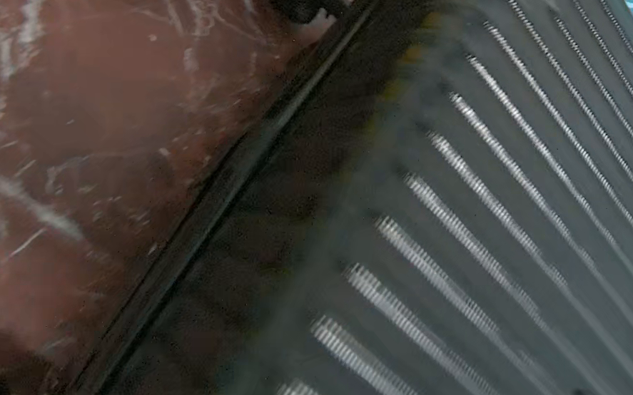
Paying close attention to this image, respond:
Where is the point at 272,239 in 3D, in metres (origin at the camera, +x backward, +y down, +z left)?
(-0.183, 0.014, 0.016)

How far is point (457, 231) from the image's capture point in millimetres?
190

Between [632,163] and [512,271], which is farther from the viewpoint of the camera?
[632,163]

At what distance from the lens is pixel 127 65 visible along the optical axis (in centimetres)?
34.1

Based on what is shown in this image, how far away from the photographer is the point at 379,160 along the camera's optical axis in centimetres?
18.1

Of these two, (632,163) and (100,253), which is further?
(100,253)

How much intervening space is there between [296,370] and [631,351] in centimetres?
19.4

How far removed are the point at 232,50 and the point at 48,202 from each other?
0.168 m

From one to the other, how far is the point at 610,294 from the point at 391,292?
5.49 inches

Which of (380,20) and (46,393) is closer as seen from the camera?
(380,20)

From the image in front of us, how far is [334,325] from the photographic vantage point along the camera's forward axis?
6.42 inches

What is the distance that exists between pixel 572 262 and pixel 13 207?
32.2 centimetres

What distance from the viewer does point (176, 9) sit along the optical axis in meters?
0.358

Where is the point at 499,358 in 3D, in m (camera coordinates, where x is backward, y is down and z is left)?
(-0.201, 0.060, -0.075)

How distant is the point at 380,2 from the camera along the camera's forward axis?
0.826 ft

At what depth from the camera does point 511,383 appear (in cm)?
20.5

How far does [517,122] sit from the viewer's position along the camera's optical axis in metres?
0.210
